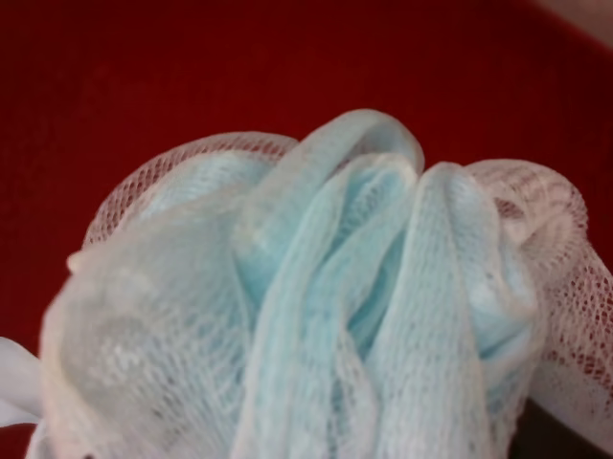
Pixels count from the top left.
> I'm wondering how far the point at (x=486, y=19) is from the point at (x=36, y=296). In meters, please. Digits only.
0.194
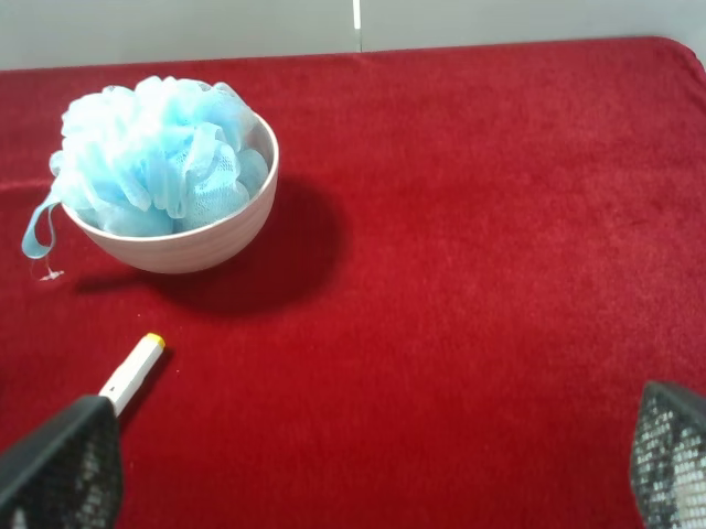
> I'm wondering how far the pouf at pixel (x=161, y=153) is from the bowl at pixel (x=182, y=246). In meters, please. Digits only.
0.059
